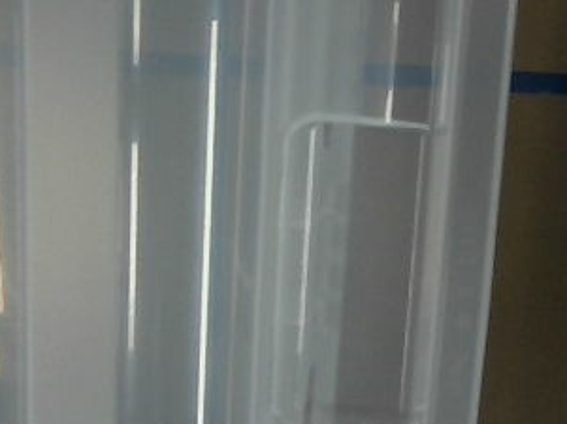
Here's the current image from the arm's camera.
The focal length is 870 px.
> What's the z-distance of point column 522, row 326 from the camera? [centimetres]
around 41.5 cm
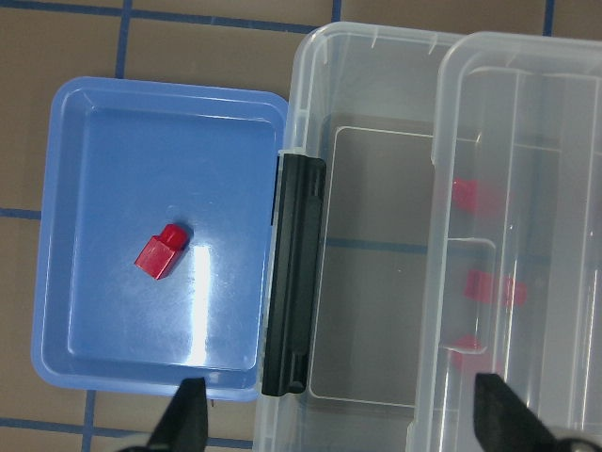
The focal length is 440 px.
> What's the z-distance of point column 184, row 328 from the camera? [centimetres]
around 48.9 cm
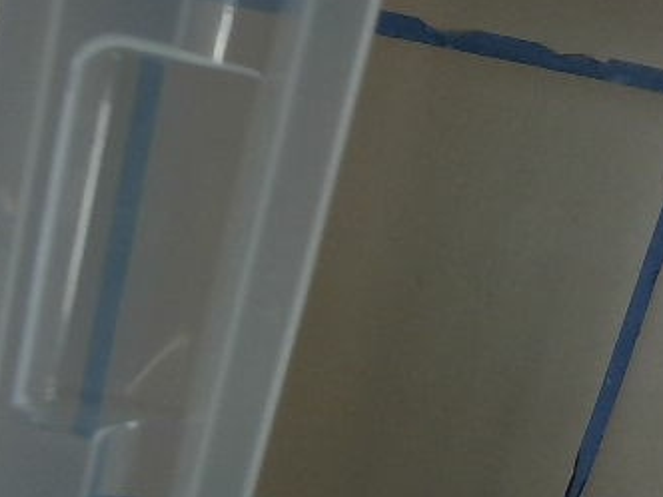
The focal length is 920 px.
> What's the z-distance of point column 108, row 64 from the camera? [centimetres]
around 35.9 cm
